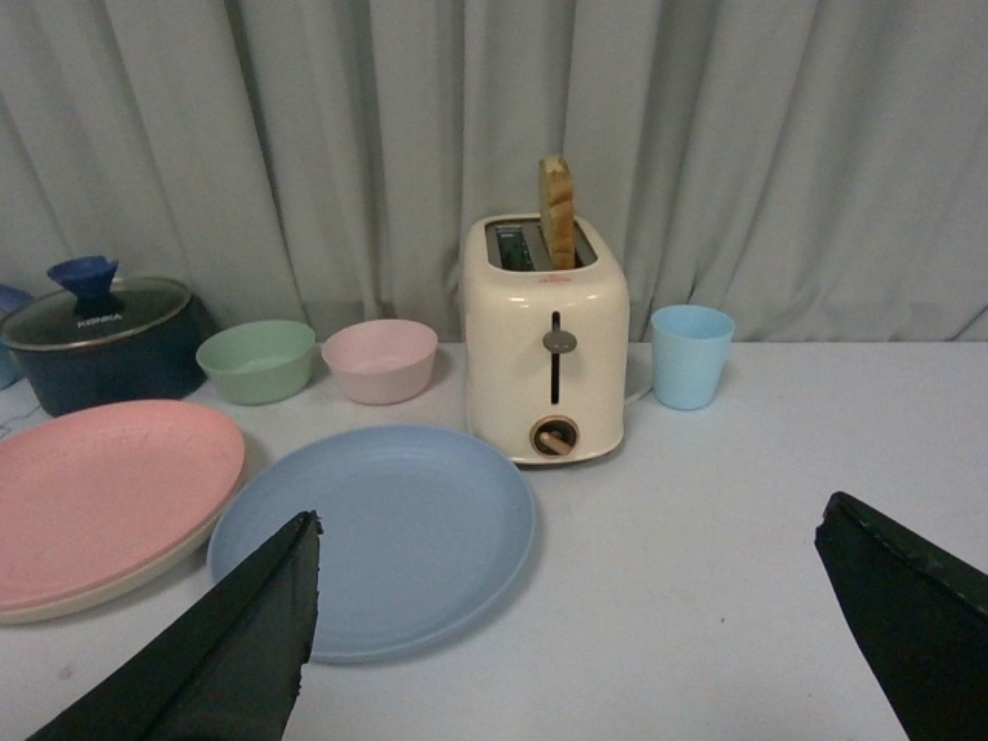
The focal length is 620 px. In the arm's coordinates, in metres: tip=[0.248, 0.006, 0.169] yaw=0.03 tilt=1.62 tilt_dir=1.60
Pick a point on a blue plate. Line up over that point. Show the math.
Blue plate: pixel (426, 513)
Where the gripper would land: below the image
Offset right in the image ≈ -0.067 m
Offset up in the image ≈ 0.292 m
Image right, in the arm's axes = (cos(yaw), sin(yaw)) = (cos(0.03), sin(0.03)) = (1.000, 0.030)
Image up, in the arm's axes = (-sin(yaw), cos(yaw)) = (-0.030, 1.000)
Move = offset right × image right + offset up × image up = -0.067 × (1.000, 0.030) + 0.292 × (-0.030, 1.000) = (-0.076, 0.290) m
New position = tip + move = (0.248, 0.006) + (-0.076, 0.290) = (0.172, 0.296) m
Distance to move = √((-0.076)² + 0.290²) = 0.300 m
Lined up before moving (within 0.02 m)? 0.300 ≥ 0.02, so no
